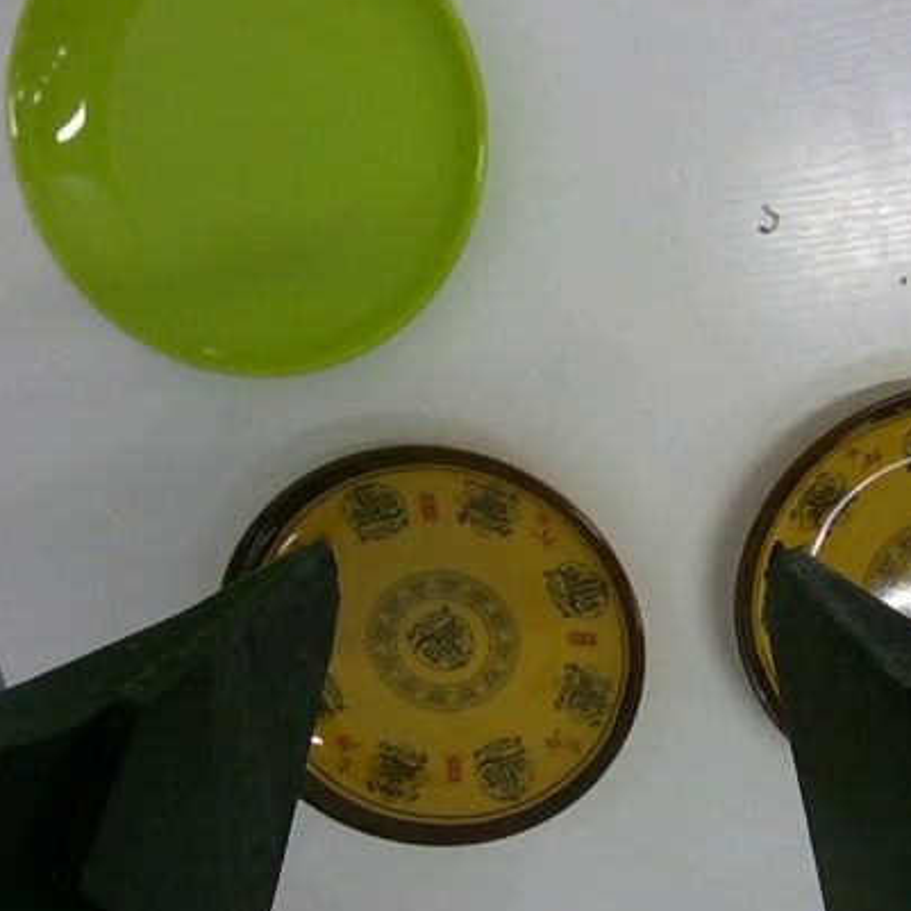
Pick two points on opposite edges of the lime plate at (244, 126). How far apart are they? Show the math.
True size: about 15.0 cm
Opposite edges: (10, 143), (482, 143)
Size in the image = 482 - 10 = 472 px
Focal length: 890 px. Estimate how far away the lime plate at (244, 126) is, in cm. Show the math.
Depth = focal length * true size / size in the image = 890 * 15.0 / 472 = 28.3 cm
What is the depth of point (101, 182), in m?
0.288
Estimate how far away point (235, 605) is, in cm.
11.5
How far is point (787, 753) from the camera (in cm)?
33.2
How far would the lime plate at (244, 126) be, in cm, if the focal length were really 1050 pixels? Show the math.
Depth = focal length * true size / size in the image = 1050 * 15.0 / 472 = 33.4 cm
